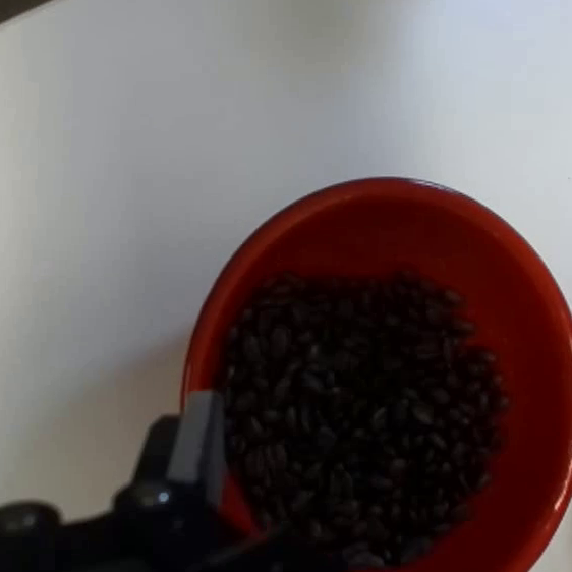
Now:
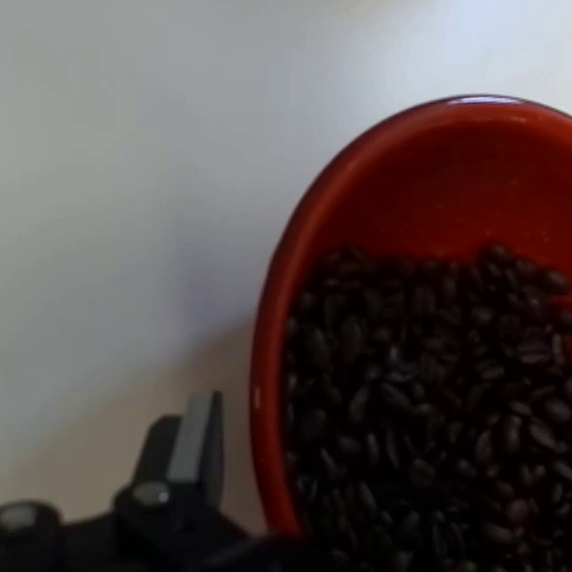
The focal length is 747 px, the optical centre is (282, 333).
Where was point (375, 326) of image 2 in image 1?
[299, 332]
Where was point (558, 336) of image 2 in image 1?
[449, 339]
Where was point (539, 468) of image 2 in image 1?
[419, 437]
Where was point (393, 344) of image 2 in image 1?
[315, 343]
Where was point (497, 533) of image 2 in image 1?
[379, 481]
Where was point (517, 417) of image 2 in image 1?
[406, 400]
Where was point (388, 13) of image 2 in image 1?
[346, 70]
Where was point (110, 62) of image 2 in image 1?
[119, 126]
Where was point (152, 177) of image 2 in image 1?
[146, 213]
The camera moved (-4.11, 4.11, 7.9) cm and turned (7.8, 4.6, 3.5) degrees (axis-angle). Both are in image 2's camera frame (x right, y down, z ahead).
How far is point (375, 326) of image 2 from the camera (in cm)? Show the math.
In image 1: (299, 332)
Lens distortion: small
With the camera's turn undone = (299, 332) rotated by (-7.8, -4.6, -3.5) degrees = (242, 435)
Parallax in x = 242 - 375 = -133 px
Pixels from centre = 242 - 282 = -40 px
Depth = (focal length * move right - pixels from centre * move ahead) / parallax = (747 * (-4.11) - (-40) * 7.9) / (-133) = (-3070.17 - (-316)) / (-133) = -2754.17 / (-133) = 20.7 cm
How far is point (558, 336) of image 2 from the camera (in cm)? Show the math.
In image 1: (449, 339)
Lens distortion: small
With the camera's turn undone = (449, 339) rotated by (-7.8, -4.6, -3.5) degrees = (391, 432)
Parallax in x = 391 - 558 = -167 px
Pixels from centre = 391 - 282 = 109 px
Depth = (focal length * move right - pixels from centre * move ahead) / parallax = (747 * (-4.11) - 109 * 7.9) / (-167) = (-3070.17 - 861.1) / (-167) = -3931.27 / (-167) = 23.5 cm
